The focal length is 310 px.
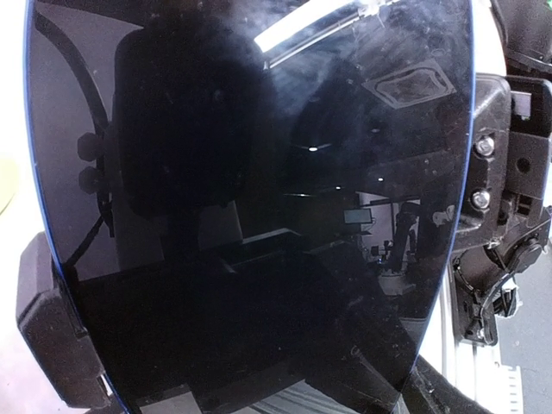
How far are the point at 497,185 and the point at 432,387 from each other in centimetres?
7.5

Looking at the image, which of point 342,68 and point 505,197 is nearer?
point 342,68

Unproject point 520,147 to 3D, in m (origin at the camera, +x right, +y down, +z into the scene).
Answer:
(0.095, -0.023, 0.091)

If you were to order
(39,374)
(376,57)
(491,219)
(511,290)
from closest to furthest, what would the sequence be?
1. (376,57)
2. (491,219)
3. (39,374)
4. (511,290)

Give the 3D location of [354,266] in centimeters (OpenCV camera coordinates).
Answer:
(1.4, 1.1, 5.4)

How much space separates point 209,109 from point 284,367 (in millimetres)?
53

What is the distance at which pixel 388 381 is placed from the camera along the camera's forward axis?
0.065 metres

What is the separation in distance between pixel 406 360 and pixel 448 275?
13.84 inches

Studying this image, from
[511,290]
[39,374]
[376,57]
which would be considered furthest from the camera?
[511,290]

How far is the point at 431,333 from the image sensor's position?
0.952ft

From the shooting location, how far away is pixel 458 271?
344 millimetres

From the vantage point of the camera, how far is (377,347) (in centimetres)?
6.2

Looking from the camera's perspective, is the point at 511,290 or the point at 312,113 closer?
the point at 312,113

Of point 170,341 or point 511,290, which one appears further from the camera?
point 511,290

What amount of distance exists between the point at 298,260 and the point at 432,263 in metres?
0.028

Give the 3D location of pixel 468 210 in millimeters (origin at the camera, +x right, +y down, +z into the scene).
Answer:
(72, 1, 100)

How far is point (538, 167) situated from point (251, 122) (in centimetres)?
11.5

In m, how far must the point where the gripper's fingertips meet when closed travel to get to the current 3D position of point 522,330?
0.412

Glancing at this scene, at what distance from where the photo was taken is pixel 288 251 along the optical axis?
0.051 meters

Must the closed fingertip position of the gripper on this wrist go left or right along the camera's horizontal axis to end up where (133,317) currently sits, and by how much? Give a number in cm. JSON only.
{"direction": "left", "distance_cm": 2.8}

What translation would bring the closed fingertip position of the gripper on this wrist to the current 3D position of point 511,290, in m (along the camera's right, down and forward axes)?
(0.353, 0.074, 0.258)

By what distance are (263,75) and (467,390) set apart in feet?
1.178

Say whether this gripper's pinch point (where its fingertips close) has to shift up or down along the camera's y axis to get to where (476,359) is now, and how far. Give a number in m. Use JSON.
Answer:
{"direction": "down", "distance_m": 0.125}

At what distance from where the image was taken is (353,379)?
65 mm

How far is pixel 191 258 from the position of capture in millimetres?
49

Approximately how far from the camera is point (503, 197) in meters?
0.101

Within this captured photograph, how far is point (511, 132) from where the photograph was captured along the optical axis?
91 mm
